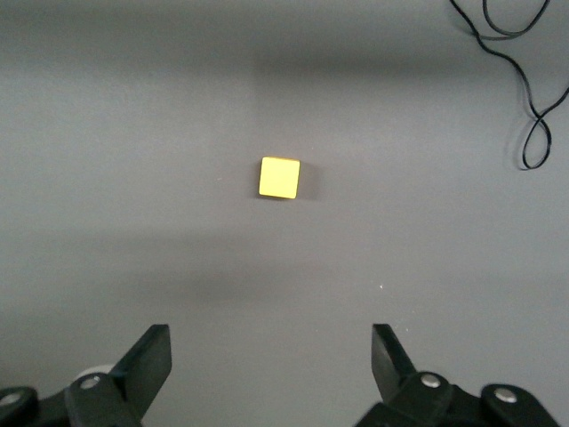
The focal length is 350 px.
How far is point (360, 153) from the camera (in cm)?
50.1
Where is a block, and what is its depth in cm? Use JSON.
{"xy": [279, 173], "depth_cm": 45.6}
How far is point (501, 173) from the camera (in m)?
0.502
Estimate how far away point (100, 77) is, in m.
0.490
